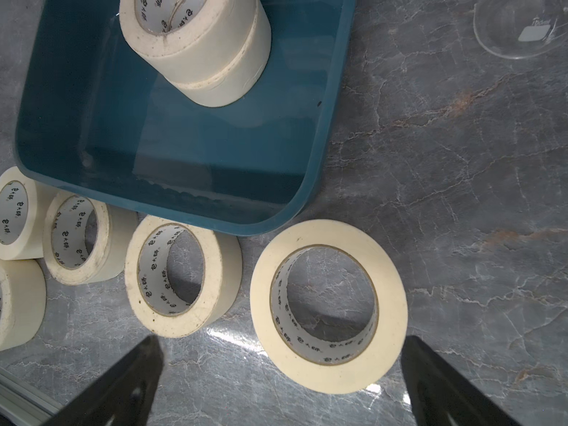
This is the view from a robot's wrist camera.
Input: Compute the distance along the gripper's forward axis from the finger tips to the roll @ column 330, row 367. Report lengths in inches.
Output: 2 inches.
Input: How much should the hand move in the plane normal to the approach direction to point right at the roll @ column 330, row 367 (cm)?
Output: Right 4 centimeters, down 8 centimeters.
